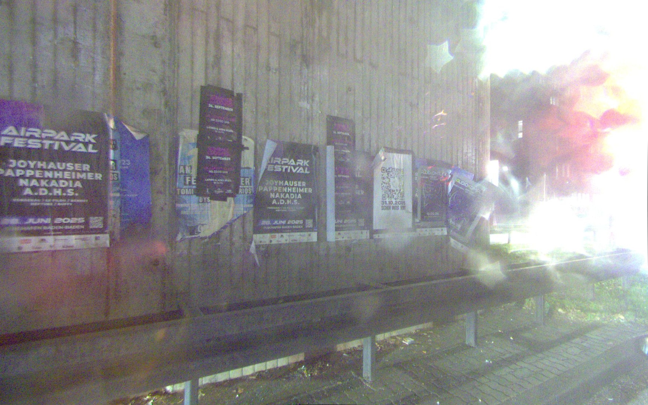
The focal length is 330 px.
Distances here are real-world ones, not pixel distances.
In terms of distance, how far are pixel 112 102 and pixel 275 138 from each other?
1160mm

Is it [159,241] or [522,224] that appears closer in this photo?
[159,241]

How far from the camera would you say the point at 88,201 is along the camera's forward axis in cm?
210

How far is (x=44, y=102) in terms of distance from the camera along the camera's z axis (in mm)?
1983

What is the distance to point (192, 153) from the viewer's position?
2.45 m

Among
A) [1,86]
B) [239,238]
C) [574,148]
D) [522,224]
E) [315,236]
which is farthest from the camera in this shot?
[574,148]

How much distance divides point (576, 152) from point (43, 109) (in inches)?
2442

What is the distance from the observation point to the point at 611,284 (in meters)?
5.56

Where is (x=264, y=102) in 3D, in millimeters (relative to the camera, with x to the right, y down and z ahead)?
(-516, -812, 2748)

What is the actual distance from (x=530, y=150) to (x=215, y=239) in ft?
162

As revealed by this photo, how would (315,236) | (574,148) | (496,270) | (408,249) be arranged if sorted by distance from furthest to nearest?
(574,148)
(496,270)
(408,249)
(315,236)

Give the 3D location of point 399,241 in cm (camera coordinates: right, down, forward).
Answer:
(79, 38, 360)

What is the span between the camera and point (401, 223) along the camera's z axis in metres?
3.59

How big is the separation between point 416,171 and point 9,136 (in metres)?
3.36

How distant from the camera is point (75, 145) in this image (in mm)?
2079

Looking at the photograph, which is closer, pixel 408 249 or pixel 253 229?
pixel 253 229

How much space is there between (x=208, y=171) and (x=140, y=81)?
2.39 feet

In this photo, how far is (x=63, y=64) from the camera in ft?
6.68

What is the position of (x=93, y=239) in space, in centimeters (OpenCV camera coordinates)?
(-149, 21, 213)

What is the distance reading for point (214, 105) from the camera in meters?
2.52

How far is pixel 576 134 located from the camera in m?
51.2

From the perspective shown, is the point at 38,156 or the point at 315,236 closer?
the point at 38,156

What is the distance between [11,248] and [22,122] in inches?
27.8
